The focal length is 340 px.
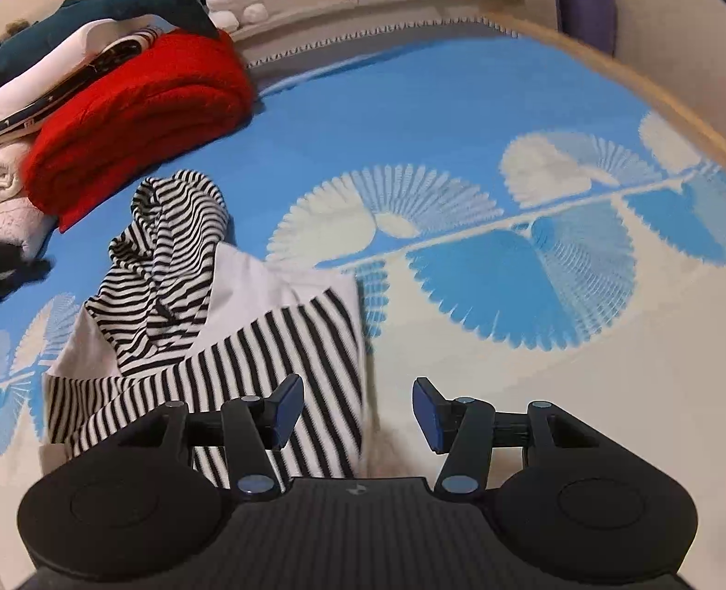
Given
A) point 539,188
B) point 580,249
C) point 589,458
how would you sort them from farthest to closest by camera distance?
point 539,188, point 580,249, point 589,458

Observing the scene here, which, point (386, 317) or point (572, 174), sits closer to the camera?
point (386, 317)

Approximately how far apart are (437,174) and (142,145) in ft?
1.886

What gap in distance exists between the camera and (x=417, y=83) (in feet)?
1.867

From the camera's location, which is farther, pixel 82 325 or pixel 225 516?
pixel 82 325

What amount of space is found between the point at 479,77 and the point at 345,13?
0.567 meters

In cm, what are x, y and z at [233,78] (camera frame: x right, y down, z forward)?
(-25.4, -43.1, 55.0)

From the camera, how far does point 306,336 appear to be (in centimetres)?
28.1

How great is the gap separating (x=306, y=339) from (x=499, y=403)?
0.165m

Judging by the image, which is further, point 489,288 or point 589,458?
point 489,288

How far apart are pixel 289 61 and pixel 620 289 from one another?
3.158 feet

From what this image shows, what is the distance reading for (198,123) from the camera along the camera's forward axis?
21.96 inches

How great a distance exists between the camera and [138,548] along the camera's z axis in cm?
3.3

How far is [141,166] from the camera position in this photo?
583mm

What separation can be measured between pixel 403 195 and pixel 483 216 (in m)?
0.098

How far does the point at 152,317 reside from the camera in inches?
12.89

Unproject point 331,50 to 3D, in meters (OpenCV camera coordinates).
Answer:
(-0.086, -0.682, 0.785)

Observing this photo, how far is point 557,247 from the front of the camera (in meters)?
0.311

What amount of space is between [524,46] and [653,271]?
731mm

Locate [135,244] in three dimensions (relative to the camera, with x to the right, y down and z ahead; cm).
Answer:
(-31.2, -7.1, 39.6)

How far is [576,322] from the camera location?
0.872 feet

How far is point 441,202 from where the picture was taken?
37.5cm

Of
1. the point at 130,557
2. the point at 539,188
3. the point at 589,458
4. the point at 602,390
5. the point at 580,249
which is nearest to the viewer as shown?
the point at 130,557
